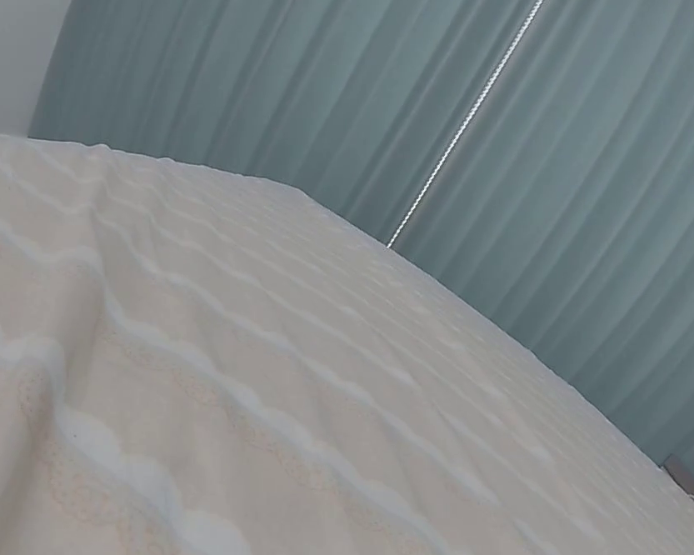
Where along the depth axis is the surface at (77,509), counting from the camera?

roughly 9.1cm

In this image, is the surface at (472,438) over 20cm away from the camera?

yes

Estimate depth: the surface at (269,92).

roughly 148.5cm

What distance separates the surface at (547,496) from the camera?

roughly 31.4cm

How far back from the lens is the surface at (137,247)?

roughly 27.7cm

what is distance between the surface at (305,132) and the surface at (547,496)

roughly 137.6cm

